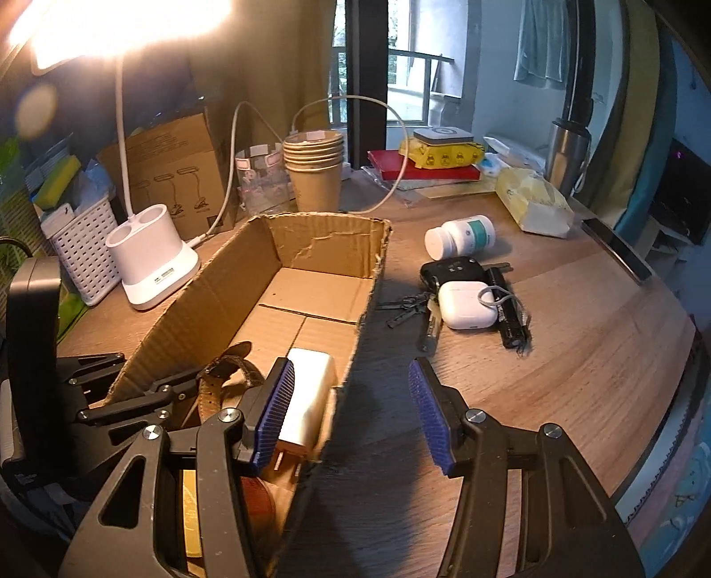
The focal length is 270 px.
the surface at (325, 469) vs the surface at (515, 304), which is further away the surface at (515, 304)
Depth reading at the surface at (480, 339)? 9 inches
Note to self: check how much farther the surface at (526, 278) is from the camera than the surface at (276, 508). 6 inches
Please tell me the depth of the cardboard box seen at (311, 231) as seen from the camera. 10 inches
